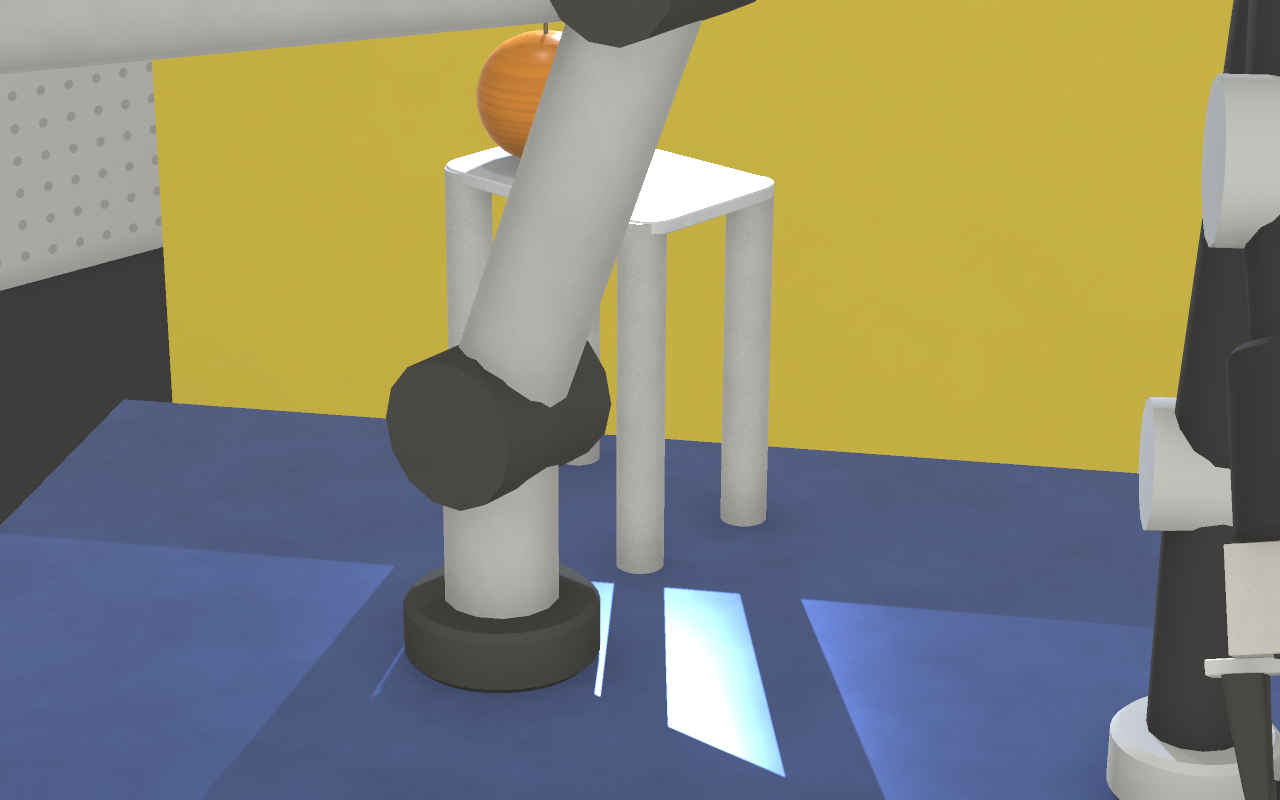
Q1. I want to know how far the spot at (656, 431) is from the spot at (671, 357). I need it in feet.
A1. I'd say 1.1 feet.

Q2. What's the camera's distance to the spot at (671, 357)? I need it in feet.
A2. Roughly 6.2 feet from the viewpoint.

Q3. distance camera the spot at (476, 497)
I need it in feet.
A3. Close to 4.6 feet.

Q4. Is the spot at (1086, 603) nearer to the camera than the spot at (721, 224), or the other way round?
A4. The spot at (1086, 603) is closer to the camera.

Q5. How far is the spot at (621, 138) from the spot at (476, 497)? I need it in feet.
A5. Approximately 0.7 feet.

